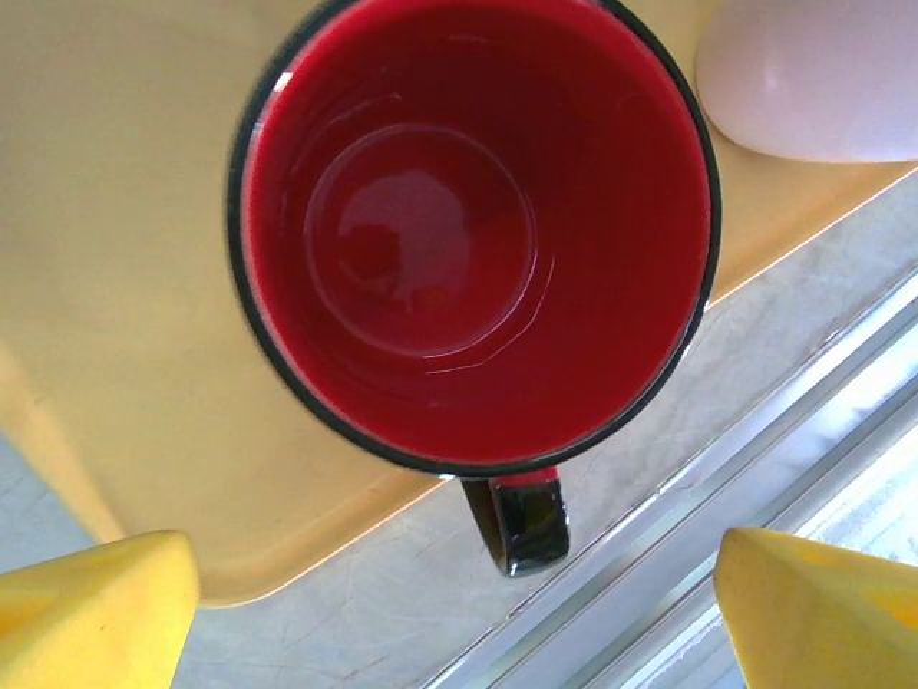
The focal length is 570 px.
jaw tips to the tray at <145, 405> forward along the gripper's pointing direction:
0.075 metres.
lateral correction for the tray at <145, 405>:
Left.
